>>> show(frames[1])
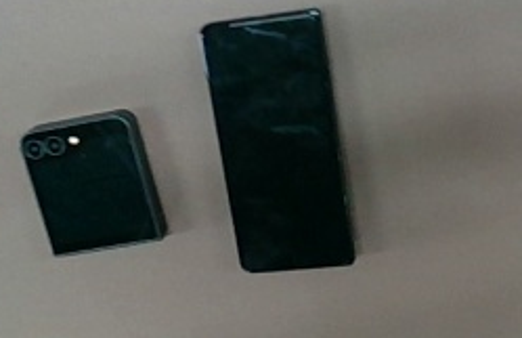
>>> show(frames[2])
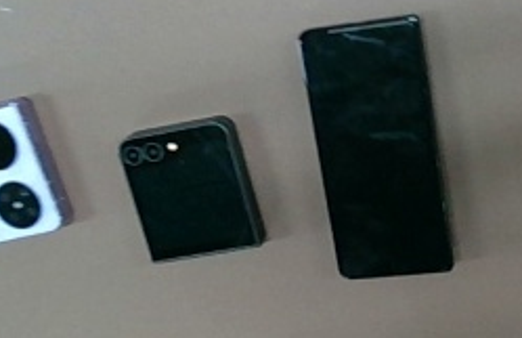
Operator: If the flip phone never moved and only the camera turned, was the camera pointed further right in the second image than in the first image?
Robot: No
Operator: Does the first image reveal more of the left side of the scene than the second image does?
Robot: No
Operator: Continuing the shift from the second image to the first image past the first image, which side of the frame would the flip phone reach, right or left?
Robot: Left
